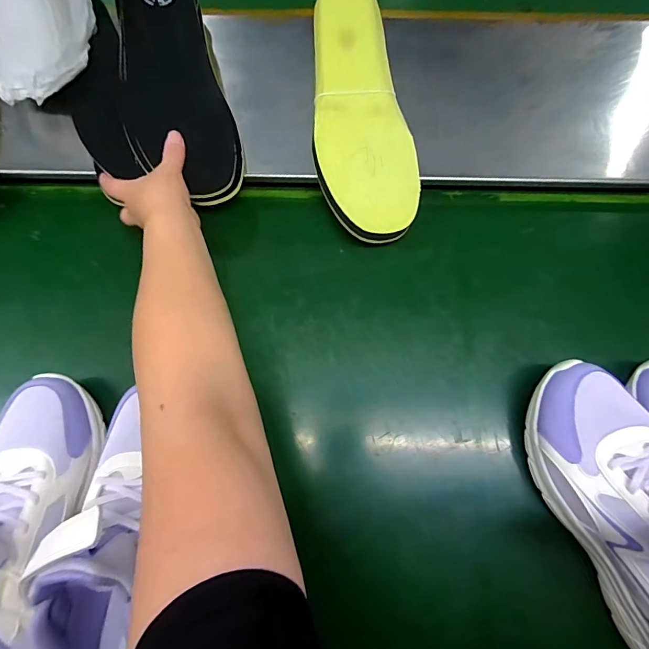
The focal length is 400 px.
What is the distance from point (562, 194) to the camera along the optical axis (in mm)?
470

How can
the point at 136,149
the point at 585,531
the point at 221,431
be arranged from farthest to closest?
the point at 136,149
the point at 585,531
the point at 221,431

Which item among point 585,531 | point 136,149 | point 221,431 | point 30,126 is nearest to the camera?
point 221,431

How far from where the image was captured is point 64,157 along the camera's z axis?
51.7 cm

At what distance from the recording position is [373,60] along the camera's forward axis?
0.46 metres

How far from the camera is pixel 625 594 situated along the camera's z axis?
13.24 inches

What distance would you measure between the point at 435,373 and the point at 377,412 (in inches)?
2.87

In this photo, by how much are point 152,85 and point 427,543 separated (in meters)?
0.54

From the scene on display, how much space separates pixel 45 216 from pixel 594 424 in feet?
2.04

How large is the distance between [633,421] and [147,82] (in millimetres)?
582

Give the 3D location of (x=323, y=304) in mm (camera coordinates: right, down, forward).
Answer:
(-1, -22, 438)

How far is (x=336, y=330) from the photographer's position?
1.419 feet

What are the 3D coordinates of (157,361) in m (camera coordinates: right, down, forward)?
(-0.098, 0.021, 0.233)

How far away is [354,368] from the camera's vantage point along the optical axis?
16.63 inches

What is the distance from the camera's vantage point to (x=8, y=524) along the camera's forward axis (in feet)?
0.97

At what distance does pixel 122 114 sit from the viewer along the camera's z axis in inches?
16.82

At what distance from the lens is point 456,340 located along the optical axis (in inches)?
16.93

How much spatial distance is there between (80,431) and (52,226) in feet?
0.86

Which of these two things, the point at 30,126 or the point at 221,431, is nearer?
the point at 221,431

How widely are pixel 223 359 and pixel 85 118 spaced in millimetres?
374

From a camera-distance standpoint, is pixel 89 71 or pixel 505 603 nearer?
pixel 505 603

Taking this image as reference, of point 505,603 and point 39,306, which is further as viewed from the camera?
point 39,306

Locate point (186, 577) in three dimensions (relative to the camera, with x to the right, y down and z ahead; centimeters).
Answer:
(-5.5, 10.1, 16.0)
